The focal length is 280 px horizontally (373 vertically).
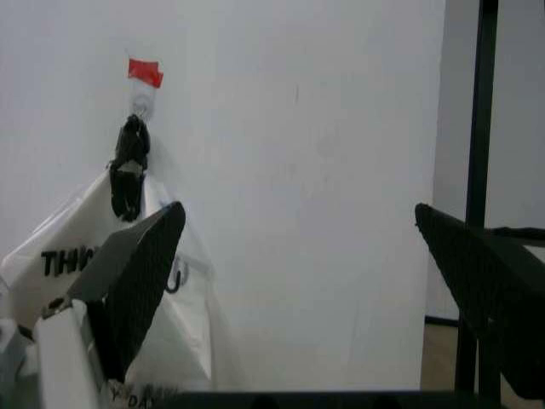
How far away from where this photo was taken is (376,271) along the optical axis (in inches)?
18.29

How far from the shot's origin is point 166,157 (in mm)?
465

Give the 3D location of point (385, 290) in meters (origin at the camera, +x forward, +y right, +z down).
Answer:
(0.464, 0.197, 0.106)

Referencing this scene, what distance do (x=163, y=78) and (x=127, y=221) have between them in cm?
19.2

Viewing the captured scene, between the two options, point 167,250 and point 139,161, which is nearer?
point 167,250

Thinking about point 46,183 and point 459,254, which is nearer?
point 459,254

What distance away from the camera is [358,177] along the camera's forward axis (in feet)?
1.543

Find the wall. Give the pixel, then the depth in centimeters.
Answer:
[323,170], 46.9 centimeters

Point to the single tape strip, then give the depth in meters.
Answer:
(145,72), 0.470 meters

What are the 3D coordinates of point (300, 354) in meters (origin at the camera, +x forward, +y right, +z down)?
(0.456, 0.052, 0.184)

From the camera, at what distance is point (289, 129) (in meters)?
0.471

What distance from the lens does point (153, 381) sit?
40.2 centimetres

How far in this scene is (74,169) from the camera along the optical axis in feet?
1.511

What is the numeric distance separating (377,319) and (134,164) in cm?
44.2

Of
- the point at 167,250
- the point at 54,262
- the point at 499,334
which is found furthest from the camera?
the point at 54,262

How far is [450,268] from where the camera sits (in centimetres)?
9.9

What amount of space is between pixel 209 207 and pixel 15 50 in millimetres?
389

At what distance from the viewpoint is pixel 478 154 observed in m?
0.866

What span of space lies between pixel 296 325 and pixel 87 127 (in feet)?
1.418
